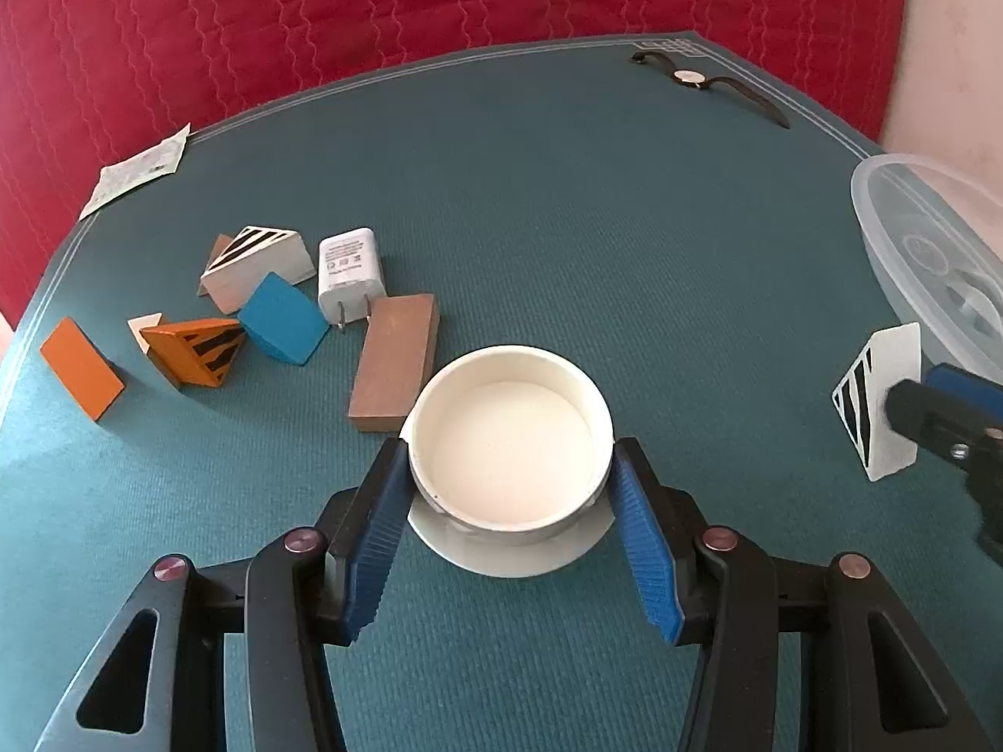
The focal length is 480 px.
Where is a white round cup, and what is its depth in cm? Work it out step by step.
Pixel: (510, 435)
Edge pixels: (420, 395), (600, 491)
Size in pixels = sqrt((600 - 420)^2 + (491 - 395)^2) = 204 px
Real size: about 5.1 cm
Depth = focal length * real size / size in pixels = 480 * 5.1 / 204 = 12.0 cm
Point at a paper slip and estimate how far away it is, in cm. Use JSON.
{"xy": [160, 160], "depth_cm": 38.2}
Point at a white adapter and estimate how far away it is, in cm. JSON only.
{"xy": [352, 282], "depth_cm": 19.9}
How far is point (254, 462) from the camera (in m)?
0.167
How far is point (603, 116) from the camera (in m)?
0.334
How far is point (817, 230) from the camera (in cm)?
23.4
